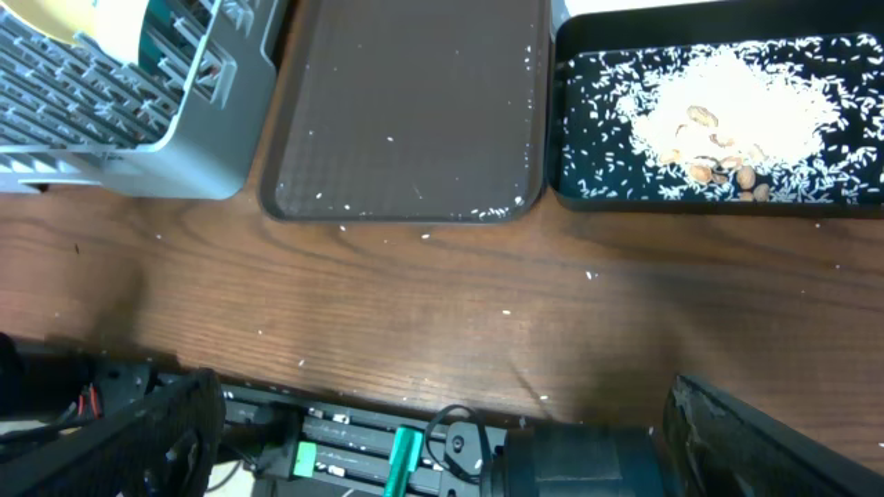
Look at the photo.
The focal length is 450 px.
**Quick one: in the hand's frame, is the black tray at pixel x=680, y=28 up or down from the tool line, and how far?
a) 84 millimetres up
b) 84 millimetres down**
a)

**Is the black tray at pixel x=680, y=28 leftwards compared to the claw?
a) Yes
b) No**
b)

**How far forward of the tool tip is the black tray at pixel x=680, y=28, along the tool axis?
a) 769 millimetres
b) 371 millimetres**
b)

